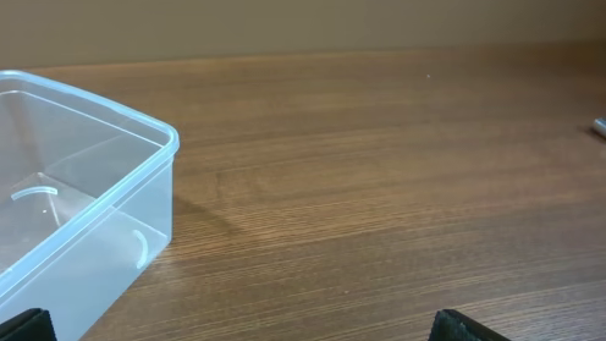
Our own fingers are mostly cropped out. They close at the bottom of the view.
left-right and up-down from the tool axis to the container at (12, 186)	Left 21.3 cm / down 8.5 cm.
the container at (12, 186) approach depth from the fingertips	25.4 cm.
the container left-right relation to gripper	Left.
